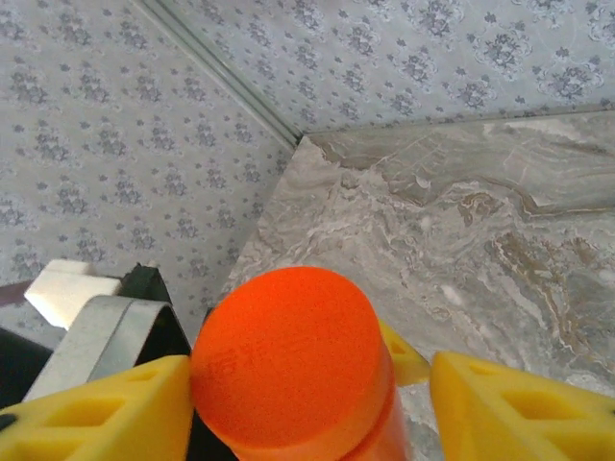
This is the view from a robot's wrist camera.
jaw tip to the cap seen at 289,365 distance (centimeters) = 1
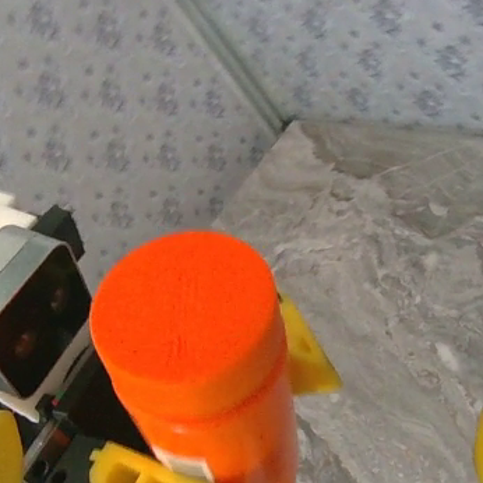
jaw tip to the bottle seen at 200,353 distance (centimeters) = 4
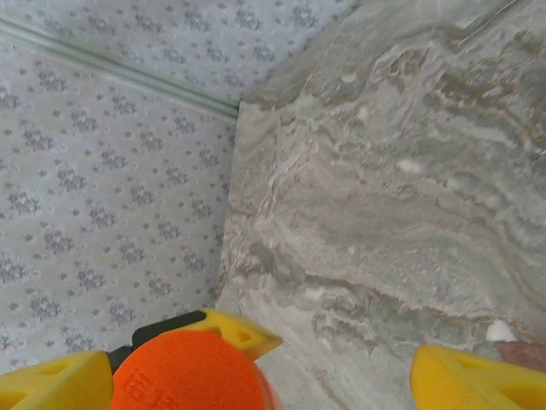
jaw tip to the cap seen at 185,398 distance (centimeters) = 3
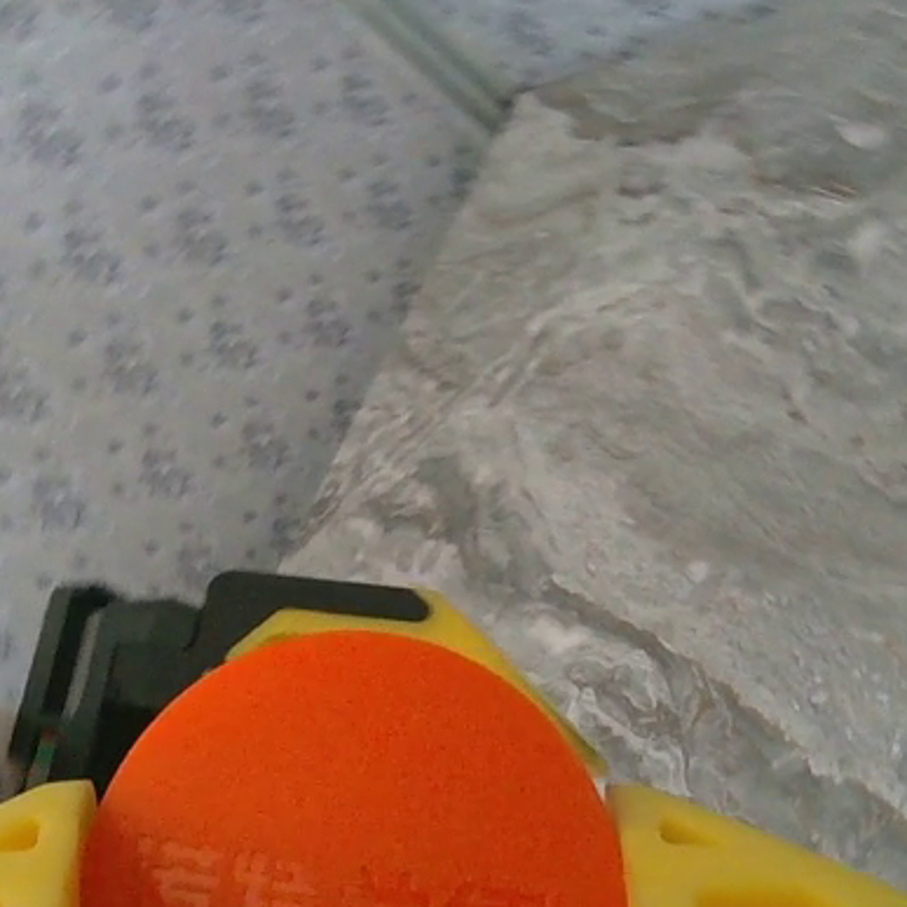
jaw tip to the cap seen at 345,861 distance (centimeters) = 2
